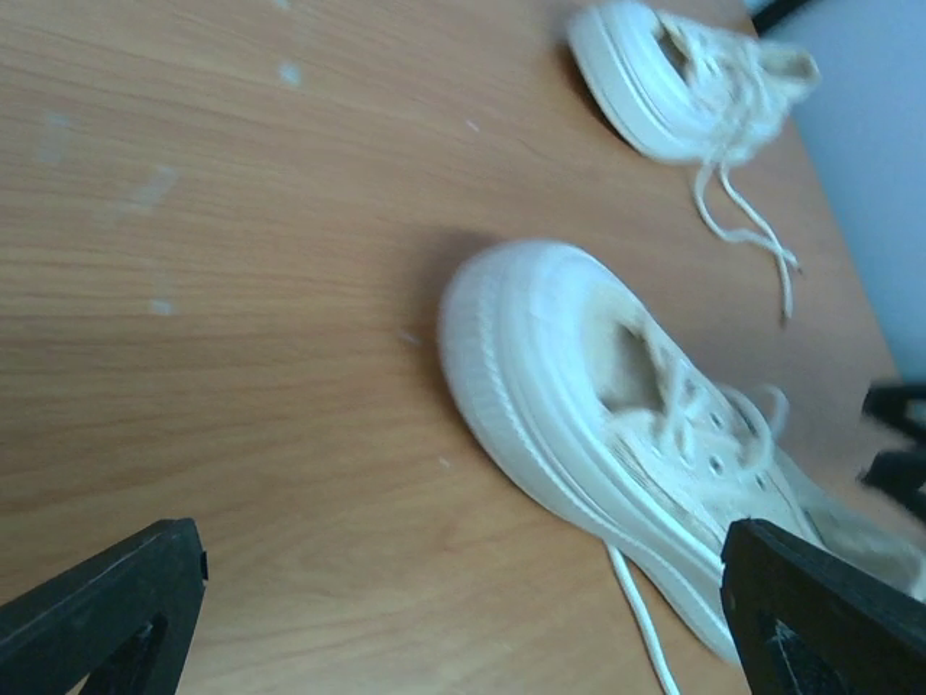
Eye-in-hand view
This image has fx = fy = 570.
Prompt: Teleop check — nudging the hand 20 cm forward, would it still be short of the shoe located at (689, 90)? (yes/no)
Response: yes

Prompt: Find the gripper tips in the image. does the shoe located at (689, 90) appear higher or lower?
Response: The shoe located at (689, 90) is higher in the image.

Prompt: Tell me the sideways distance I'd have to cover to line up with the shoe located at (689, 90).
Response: Just about 15.1 cm right.

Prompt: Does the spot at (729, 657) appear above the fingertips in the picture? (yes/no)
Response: No.

